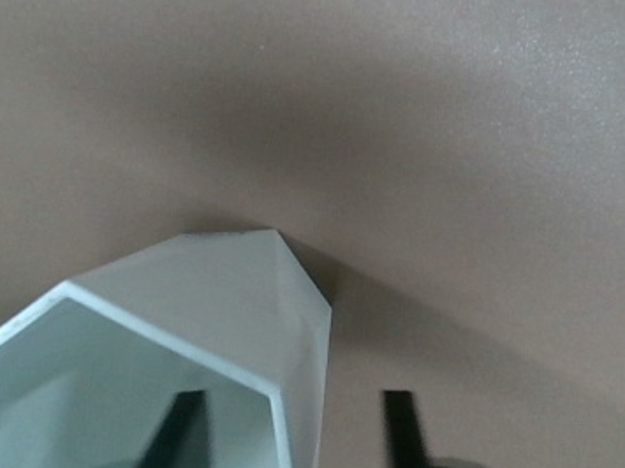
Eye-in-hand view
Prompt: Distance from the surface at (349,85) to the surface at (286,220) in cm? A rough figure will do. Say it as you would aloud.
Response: Five centimetres

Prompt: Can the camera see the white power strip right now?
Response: No

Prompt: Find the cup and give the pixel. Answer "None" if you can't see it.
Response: (51,407)

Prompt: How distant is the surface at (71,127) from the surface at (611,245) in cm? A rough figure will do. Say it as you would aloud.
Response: Seventeen centimetres

